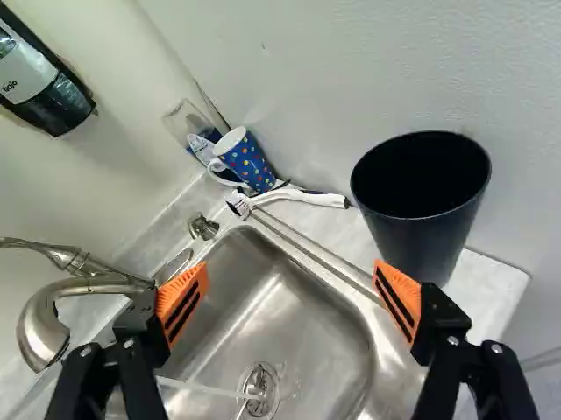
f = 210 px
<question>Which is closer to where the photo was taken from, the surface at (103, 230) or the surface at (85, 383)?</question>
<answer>The surface at (85, 383).</answer>
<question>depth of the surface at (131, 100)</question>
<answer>About 425 mm.</answer>
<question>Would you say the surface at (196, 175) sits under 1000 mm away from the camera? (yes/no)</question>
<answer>Yes.</answer>
